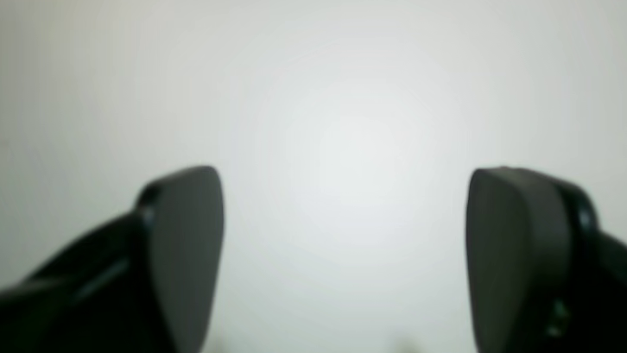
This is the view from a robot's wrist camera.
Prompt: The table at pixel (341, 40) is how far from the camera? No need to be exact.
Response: Roughly 240 millimeters

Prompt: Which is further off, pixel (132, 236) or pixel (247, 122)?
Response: Pixel (247, 122)

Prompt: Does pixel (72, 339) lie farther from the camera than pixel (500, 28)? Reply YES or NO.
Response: NO

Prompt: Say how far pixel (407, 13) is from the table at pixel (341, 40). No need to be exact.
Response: Roughly 36 millimeters

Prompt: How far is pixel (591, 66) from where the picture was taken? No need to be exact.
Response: Roughly 228 millimeters

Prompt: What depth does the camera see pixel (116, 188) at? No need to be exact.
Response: Roughly 222 millimeters

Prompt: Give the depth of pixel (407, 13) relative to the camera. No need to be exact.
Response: Roughly 243 millimeters

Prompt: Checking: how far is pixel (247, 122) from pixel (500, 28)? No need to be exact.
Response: Roughly 134 millimeters

